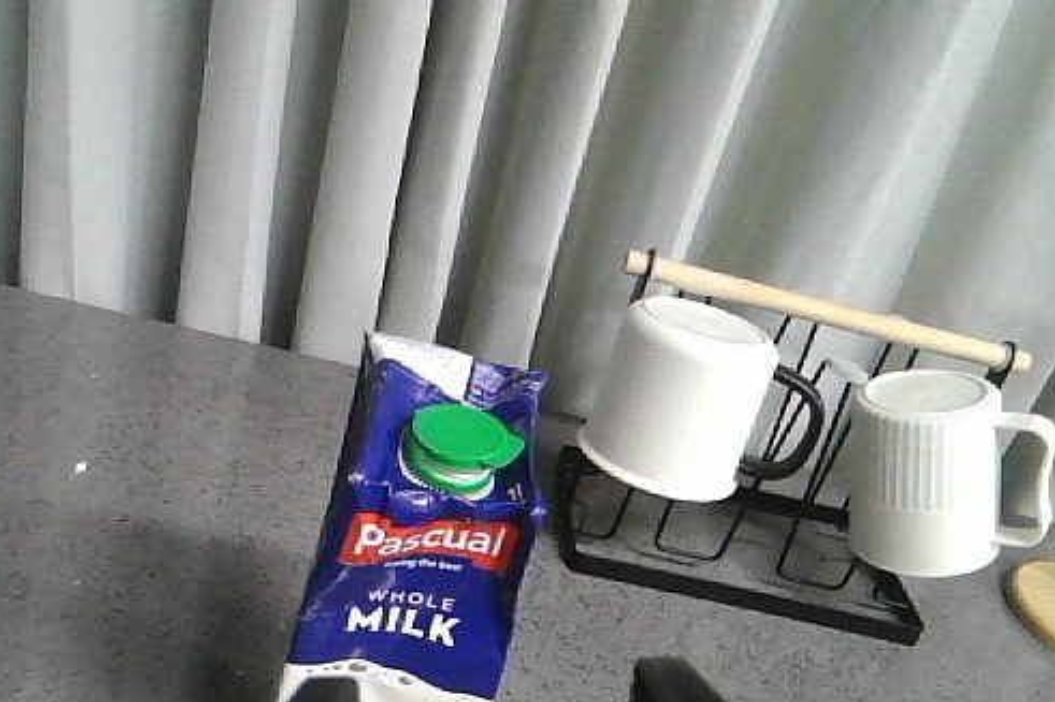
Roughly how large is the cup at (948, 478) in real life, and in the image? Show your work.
Real size: about 11.5 cm
Edge pixels: (940, 575), (958, 372)
Size in pixels = sqrt((958 - 940)^2 + (575 - 372)^2) = 204 px
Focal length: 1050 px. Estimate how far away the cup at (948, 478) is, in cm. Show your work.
Depth = focal length * real size / size in pixels = 1050 * 11.5 / 204 = 59.2 cm
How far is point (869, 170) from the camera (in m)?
0.709
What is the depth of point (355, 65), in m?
0.665
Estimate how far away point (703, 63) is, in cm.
69.3
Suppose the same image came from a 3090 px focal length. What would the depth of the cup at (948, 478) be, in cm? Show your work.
Depth = focal length * real size / size in pixels = 3090 * 11.5 / 204 = 174.2 cm
